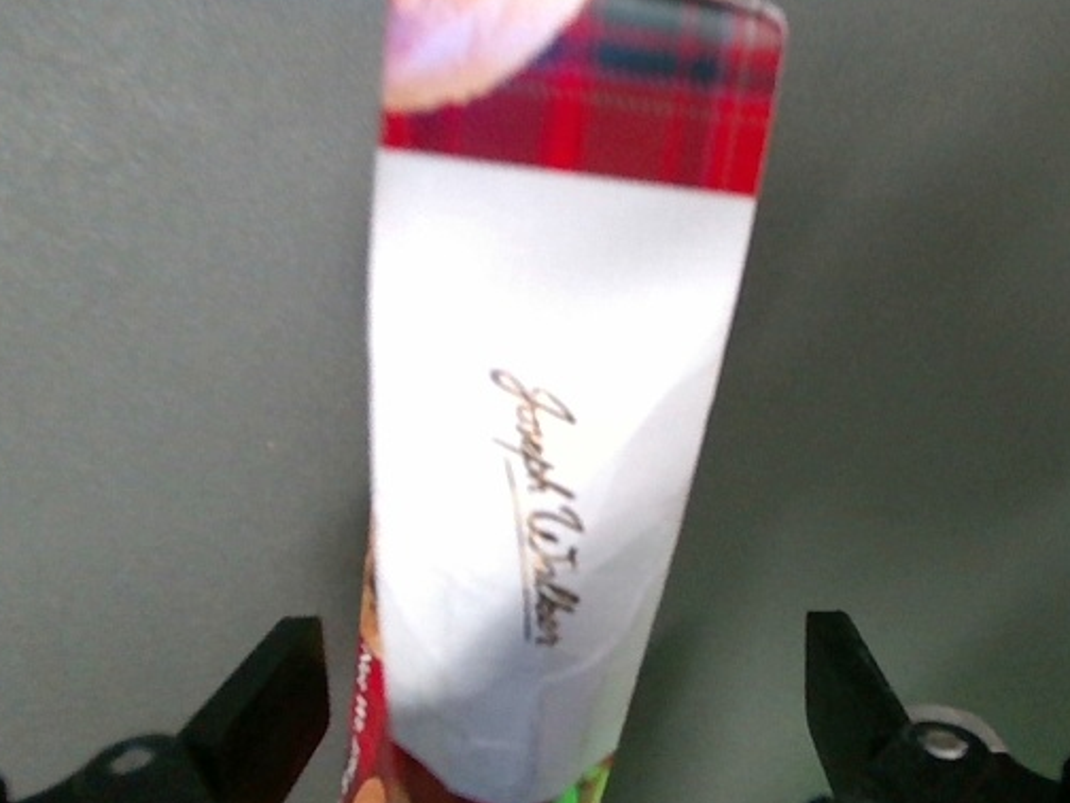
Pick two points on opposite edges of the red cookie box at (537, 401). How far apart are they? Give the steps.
Actual span ≈ 3.7 cm
Endpoints: (368, 390), (707, 413)
Span in the image = √((707 − 368)² + (413 − 390)²) = 340 px
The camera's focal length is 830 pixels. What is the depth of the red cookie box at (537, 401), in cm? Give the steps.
Distance = focal length × actual span / span in the image = 830 × 3.7 / 340 = 9.0 cm
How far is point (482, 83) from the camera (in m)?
0.077
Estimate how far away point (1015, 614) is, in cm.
22.2
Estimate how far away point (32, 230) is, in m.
0.153
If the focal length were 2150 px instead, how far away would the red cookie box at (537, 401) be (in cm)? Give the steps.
Distance = focal length × actual span / span in the image = 2150 × 3.7 / 340 = 23.4 cm
